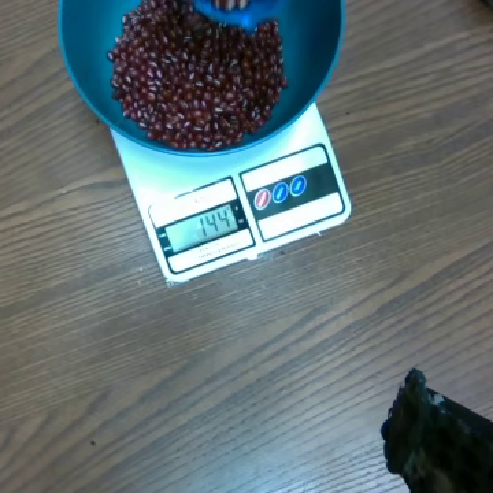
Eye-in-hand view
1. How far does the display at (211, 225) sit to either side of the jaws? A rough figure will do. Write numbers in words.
right by two centimetres
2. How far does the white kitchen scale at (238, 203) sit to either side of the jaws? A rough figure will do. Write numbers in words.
right by four centimetres
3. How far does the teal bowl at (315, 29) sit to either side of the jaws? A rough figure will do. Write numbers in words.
right by eight centimetres
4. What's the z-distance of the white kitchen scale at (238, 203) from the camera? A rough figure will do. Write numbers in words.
thirty-four centimetres
